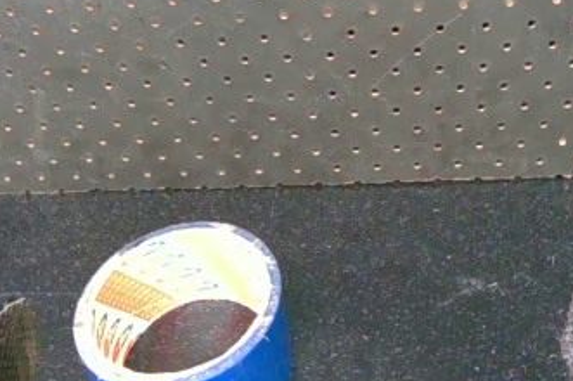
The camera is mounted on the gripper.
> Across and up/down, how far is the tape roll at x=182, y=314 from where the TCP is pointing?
64 millimetres to the left and 149 millimetres down should do it.
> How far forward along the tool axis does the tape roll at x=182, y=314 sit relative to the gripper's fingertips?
138 millimetres from the fingertips.
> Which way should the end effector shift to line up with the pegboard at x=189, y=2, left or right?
Pretty sure it's left.
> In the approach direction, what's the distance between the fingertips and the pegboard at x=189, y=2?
That'd be 256 millimetres.
